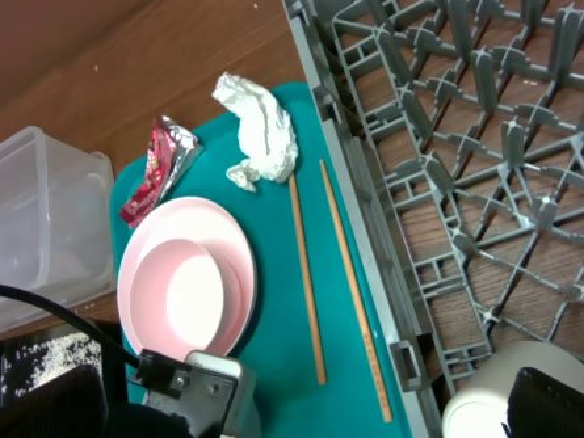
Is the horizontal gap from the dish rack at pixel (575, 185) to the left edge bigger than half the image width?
yes
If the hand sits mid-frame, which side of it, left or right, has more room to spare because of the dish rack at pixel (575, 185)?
left
